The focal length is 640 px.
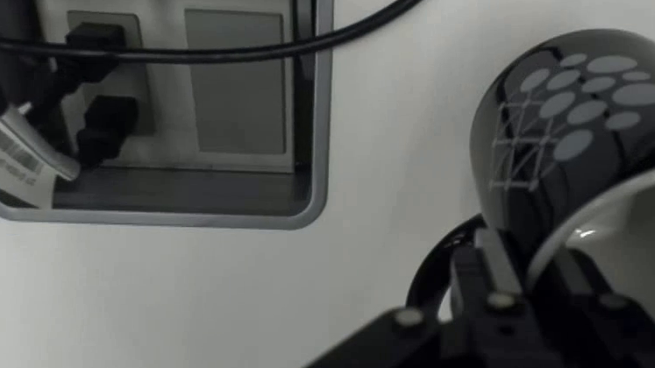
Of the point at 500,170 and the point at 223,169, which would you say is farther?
the point at 223,169

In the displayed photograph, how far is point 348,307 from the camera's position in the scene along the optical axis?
326mm

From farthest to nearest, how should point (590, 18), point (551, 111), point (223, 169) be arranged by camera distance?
point (223, 169) > point (590, 18) > point (551, 111)

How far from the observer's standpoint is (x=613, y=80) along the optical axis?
16.2cm

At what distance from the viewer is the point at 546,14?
0.925ft

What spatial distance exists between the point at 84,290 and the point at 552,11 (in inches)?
10.23

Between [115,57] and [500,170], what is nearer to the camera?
[500,170]

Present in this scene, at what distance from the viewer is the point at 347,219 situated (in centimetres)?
31.5

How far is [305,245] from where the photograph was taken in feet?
1.050

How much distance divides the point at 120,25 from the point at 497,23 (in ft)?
0.549

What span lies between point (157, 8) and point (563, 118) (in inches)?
7.94

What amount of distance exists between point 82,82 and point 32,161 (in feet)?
0.147

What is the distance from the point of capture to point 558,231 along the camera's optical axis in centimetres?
13.2

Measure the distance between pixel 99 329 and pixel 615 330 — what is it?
0.921 ft

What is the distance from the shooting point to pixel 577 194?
0.131 m

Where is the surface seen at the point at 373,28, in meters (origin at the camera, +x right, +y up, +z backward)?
(0.020, 0.068, -0.284)

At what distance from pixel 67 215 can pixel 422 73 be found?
179mm

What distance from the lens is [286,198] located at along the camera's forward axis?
31.3 centimetres

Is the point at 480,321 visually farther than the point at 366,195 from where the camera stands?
No

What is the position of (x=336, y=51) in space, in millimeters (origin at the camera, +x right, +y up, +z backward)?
(4, 60, -293)

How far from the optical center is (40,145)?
0.879 ft

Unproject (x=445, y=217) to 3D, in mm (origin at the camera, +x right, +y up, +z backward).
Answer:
(58, -16, -308)

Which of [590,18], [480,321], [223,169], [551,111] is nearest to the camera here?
[480,321]
